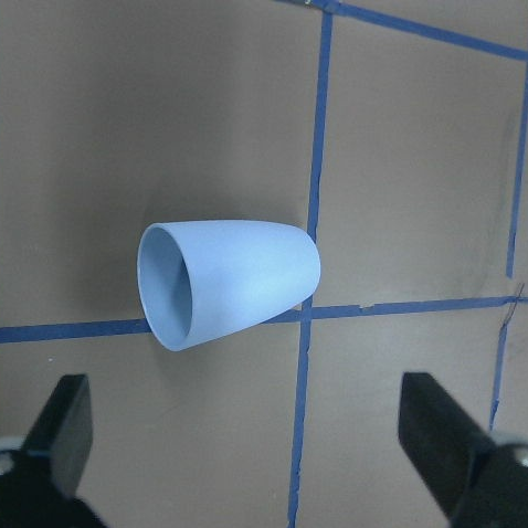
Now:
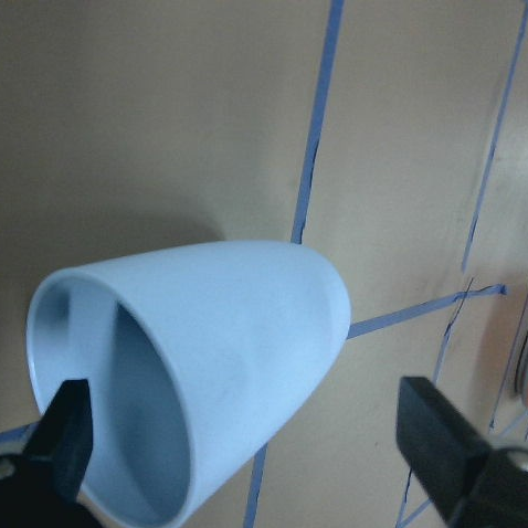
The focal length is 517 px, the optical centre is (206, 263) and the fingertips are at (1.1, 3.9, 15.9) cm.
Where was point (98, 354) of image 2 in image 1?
[171, 272]
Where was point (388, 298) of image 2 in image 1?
[416, 288]
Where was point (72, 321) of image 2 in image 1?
[159, 255]
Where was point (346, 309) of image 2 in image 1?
[309, 269]
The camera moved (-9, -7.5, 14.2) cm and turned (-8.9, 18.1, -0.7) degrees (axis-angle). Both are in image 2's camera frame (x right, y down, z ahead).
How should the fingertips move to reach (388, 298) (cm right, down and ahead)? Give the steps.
In image 1: (416, 288)
Lens distortion: small
With the camera's turn undone = (416, 288) rotated by (8.9, -18.1, 0.7) degrees = (243, 209)
Parallax in x = 243 - 388 = -145 px
Pixels from centre = 243 - 206 = 37 px
Depth = (focal length * move right - pixels from centre * move ahead) / parallax = (517 * (-9) - 37 * 14.2) / (-145) = (-4653 - 525.4) / (-145) = -5178.4 / (-145) = 35.7 cm
Right of the camera = (x - centre x) * depth / focal length = (388 - 206) * 35.7 / 517 = 12.6 cm
Down from the camera = (y - centre y) * depth / focal length = (298 - 263) * 35.7 / 517 = 2.4 cm
Offset = (right, down, depth) - fingertips = (12.6, 2.4, 35.7) - (1.1, 3.9, 15.9) = (11.5, -1.5, 19.8) cm
Would the fingertips close on that exact spot? no
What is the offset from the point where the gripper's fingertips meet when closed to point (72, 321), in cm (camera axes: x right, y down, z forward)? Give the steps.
In image 1: (159, 255)
Lens distortion: small
With the camera's turn undone = (159, 255) rotated by (8.9, -18.1, 0.7) degrees = (-18, 167)
Parallax in y = 167 - 321 = -154 px
Pixels from centre = 167 - 263 = -96 px
Depth = (focal length * move down - pixels from centre * move ahead) / parallax = (517 * (-7.5) - (-96) * 14.2) / (-154) = (-3877.5 - (-1363.2)) / (-154) = -2514.3 / (-154) = 16.3 cm
Right of the camera = (x - centre x) * depth / focal length = (72 - 206) * 16.3 / 517 = -4.2 cm
Down from the camera = (y - centre y) * depth / focal length = (321 - 263) * 16.3 / 517 = 1.8 cm
Offset = (right, down, depth) - fingertips = (-4.2, 1.8, 16.3) - (1.1, 3.9, 15.9) = (-5.3, -2.1, 0.4) cm
Would the fingertips close on that exact spot? no
